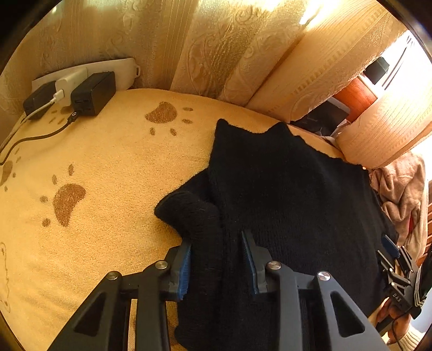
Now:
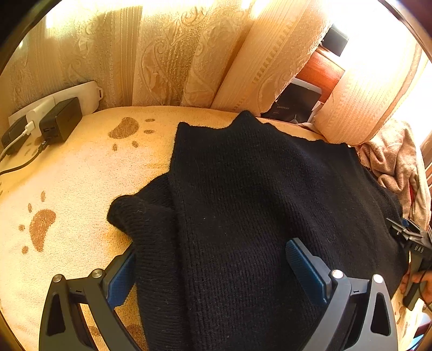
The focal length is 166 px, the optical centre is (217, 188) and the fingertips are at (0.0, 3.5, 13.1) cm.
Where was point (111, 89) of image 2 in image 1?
[150, 70]
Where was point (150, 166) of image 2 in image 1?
[187, 158]
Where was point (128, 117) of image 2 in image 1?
[166, 101]
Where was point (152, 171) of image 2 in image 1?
[189, 163]
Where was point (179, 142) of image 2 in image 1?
[218, 139]
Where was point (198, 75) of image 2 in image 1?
[243, 76]
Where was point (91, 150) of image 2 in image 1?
[126, 130]
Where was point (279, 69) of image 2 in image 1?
[319, 89]
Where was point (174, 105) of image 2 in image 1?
[212, 98]
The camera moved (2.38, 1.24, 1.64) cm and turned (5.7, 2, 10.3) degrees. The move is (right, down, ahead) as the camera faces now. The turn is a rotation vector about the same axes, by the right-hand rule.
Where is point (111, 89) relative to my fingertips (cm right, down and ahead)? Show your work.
Same point in image 1: (150, 70)
Lens distortion: too large to triangulate
Depth by eye ≈ 16.3 cm
Right of the camera ≈ -14.5 cm
Down from the camera ≈ -13.6 cm
Offset = (right, down, depth) - fingertips = (-14.5, -13.6, 16.3) - (0.0, 3.5, 13.1) = (-14.5, -17.1, 3.2) cm
If I closed now, would that point be between the fingertips? no
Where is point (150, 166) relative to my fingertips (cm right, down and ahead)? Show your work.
Same point in image 1: (187, 158)
Lens distortion: too large to triangulate
Depth by eye ≈ 14.4 cm
Right of the camera ≈ -6.2 cm
Down from the camera ≈ -2.0 cm
Offset = (right, down, depth) - fingertips = (-6.2, -2.0, 14.4) - (0.0, 3.5, 13.1) = (-6.2, -5.5, 1.3) cm
If I closed now, would that point be between the fingertips? no
